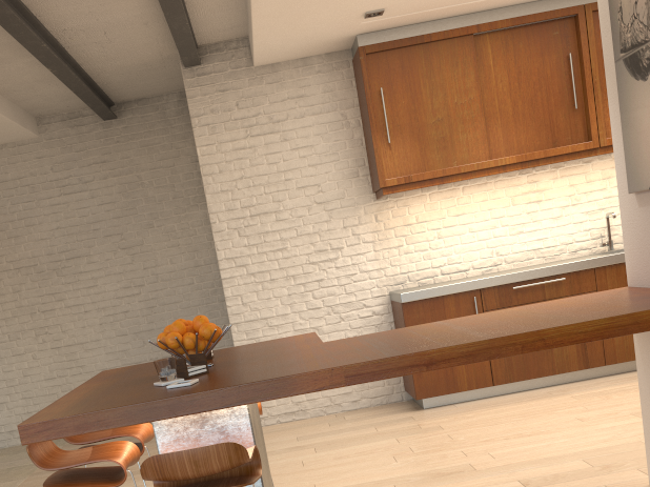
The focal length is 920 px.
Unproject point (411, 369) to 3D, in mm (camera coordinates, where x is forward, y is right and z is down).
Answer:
(3113, 296, 424)

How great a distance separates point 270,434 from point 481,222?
7.92 feet

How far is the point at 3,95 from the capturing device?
7864mm

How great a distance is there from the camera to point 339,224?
7600 mm

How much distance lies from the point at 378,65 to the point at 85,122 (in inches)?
126

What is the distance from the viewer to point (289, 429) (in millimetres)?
7180

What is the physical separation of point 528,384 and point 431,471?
2.28 meters

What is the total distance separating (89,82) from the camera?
7.92m

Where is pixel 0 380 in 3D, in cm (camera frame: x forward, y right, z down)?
(890, -322, 132)

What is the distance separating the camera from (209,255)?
907cm

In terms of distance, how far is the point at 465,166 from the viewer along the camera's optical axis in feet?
23.7

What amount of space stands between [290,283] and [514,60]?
2.35m

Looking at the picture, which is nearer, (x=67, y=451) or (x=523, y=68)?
(x=67, y=451)

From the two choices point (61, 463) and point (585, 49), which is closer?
point (61, 463)

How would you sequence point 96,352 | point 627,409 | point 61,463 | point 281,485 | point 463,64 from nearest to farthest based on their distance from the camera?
point 61,463
point 281,485
point 627,409
point 463,64
point 96,352

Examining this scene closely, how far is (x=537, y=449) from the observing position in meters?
5.18

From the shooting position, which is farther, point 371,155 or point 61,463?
point 371,155

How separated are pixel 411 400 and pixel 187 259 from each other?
9.08 ft

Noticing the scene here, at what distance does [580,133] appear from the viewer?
7.35 metres

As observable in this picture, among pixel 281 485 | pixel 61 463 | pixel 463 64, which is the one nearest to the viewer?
pixel 61 463

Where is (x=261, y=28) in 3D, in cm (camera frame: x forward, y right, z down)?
(649, -43, -138)

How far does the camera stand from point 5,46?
653 centimetres

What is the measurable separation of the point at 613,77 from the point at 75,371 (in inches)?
251
